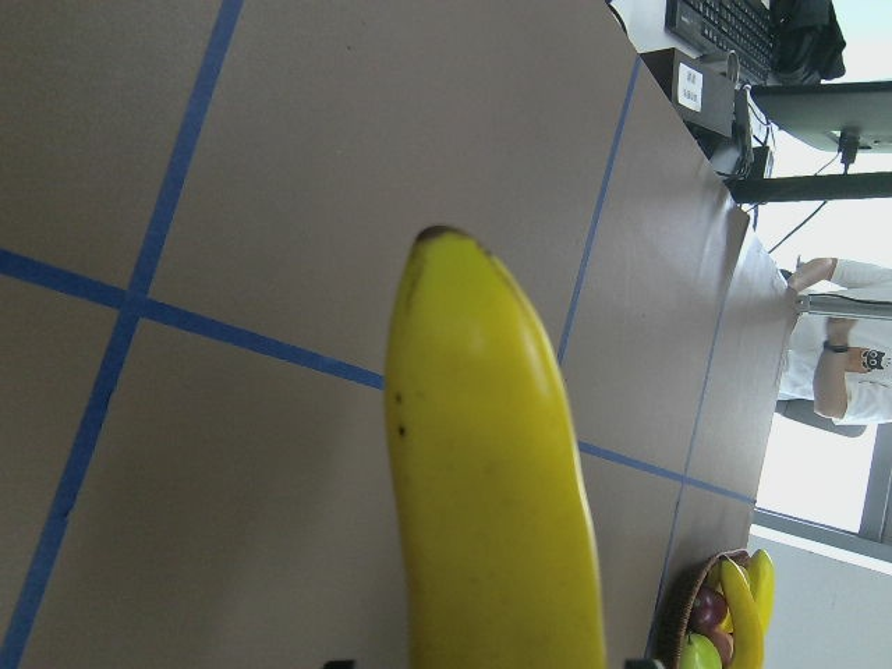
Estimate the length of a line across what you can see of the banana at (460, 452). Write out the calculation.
Real size ~ 3.6 cm
Edges: (391, 460), (577, 441)
Size in the image = sqrt((577 - 391)**2 + (460 - 441)**2) = 187 px
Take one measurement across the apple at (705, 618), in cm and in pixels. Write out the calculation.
Real size ~ 6.0 cm
Edges: (699, 633), (716, 592)
Size in the image = sqrt((716 - 699)**2 + (633 - 592)**2) = 44 px
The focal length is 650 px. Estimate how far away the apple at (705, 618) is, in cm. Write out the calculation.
Distance = focal length * real size / size in the image = 650 * 6.0 / 44 = 88.6 cm
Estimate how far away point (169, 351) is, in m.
0.328
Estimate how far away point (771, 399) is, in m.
1.167
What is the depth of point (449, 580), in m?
0.113
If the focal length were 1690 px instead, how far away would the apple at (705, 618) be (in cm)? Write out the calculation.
Distance = focal length * real size / size in the image = 1690 * 6.0 / 44 = 230.5 cm
